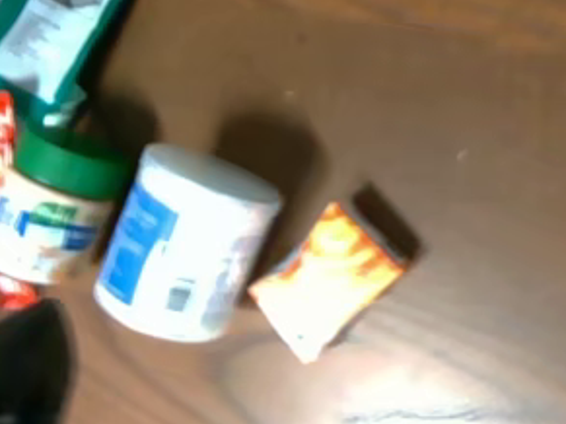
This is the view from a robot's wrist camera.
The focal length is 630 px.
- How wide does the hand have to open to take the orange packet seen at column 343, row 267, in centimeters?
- Around 4.5 cm
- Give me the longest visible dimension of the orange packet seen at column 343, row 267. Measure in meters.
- Around 0.073 m
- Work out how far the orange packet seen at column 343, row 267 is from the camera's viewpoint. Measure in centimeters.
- Around 32.7 cm
